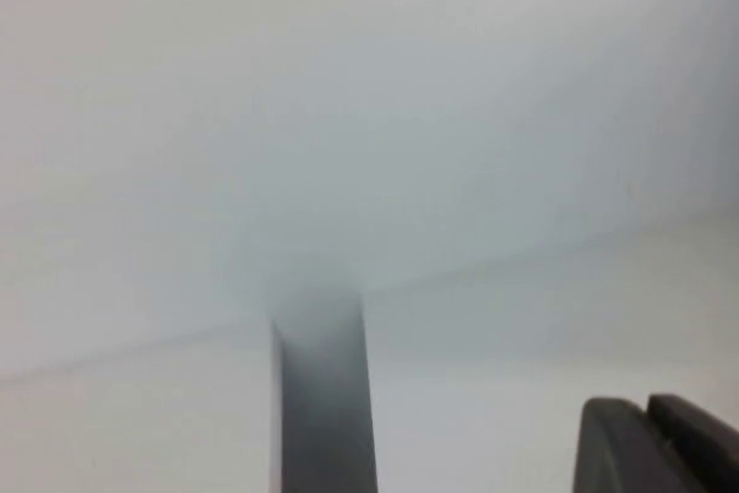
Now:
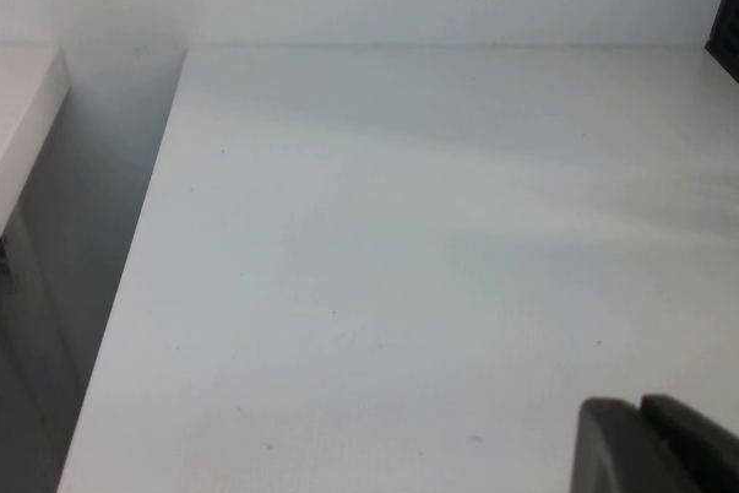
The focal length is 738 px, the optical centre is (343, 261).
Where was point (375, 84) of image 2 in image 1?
[506, 314]
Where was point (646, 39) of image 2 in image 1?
[725, 210]
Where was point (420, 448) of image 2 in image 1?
out of view
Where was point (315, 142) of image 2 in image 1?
[474, 389]
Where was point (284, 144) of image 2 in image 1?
[452, 395]
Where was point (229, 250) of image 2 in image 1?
out of view
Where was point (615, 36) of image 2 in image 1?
[697, 214]
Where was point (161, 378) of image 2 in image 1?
out of view
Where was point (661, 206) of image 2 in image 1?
out of view
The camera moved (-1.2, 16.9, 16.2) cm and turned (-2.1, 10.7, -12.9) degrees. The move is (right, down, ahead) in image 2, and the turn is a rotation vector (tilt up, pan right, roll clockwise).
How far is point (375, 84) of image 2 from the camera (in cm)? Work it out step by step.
In image 1: (506, 314)
Lens distortion: small
Without the rotation = (506, 314) rotated by (2.1, -10.7, 12.9) degrees = (354, 305)
Disparity in y = 305 - 84 = 221 px
Pixels from centre = 305 - 261 = 44 px
Depth = (focal length × move down - pixels from centre × move ahead) / disparity = (738 × 16.9 - 44 × 16.2) / 221 = (12472.2 - 712.8) / 221 = 11759.4 / 221 = 53.2 cm
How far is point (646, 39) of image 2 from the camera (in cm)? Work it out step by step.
In image 1: (725, 210)
Lens distortion: small
Without the rotation = (725, 210) rotated by (2.1, -10.7, 12.9) degrees = (570, 253)
Disparity in y = 253 - 39 = 214 px
Pixels from centre = 253 - 261 = -8 px
Depth = (focal length × move down - pixels from centre × move ahead) / disparity = (738 × 16.9 - (-8) × 16.2) / 214 = (12472.2 - (-129.6)) / 214 = 12601.8 / 214 = 58.9 cm
